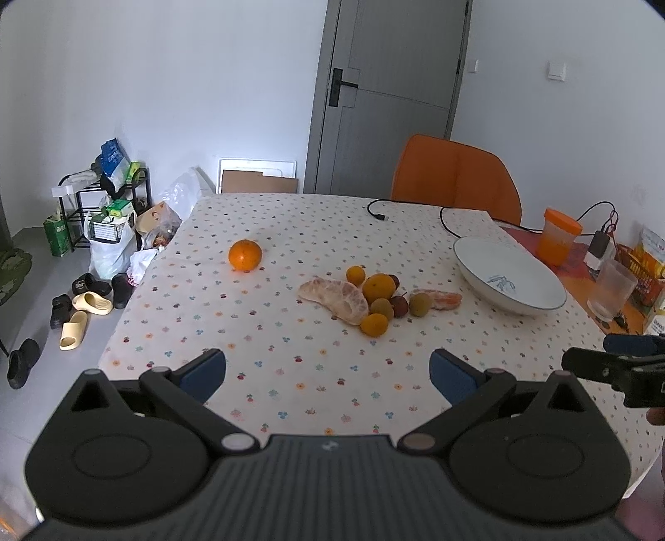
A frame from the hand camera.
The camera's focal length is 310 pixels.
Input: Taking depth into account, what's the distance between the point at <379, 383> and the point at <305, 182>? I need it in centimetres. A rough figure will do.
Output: 169cm or so.
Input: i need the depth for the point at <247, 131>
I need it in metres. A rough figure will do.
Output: It's roughly 1.61m from the lens.
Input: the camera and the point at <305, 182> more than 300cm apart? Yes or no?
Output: no
